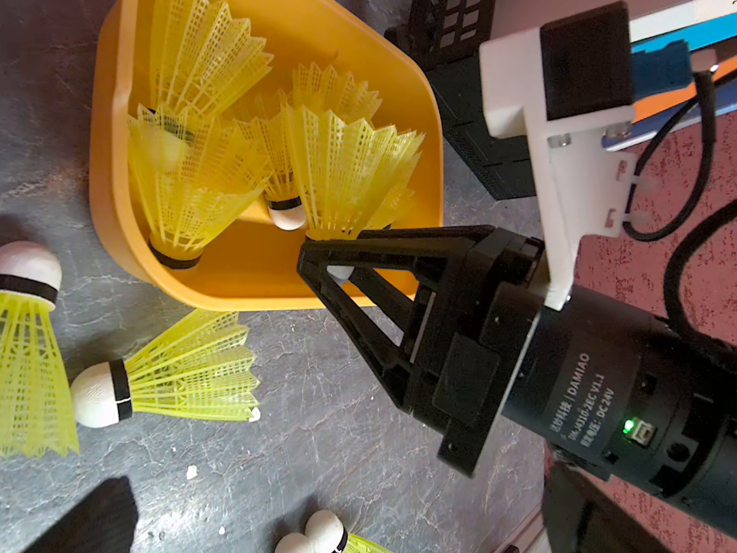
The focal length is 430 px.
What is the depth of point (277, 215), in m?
0.27
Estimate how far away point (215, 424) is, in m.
0.26
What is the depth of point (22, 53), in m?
0.19
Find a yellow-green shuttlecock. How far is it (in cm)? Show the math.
Pixel: (208, 55)
Endpoints: (151, 41), (270, 60)
Apparent span = sqrt((270 - 151)^2 + (60 - 41)^2) = 121 px
Actual span: about 5.7 cm
Distance = focal length * actual span / apparent span = 430 * 5.7 / 121 = 20.3 cm
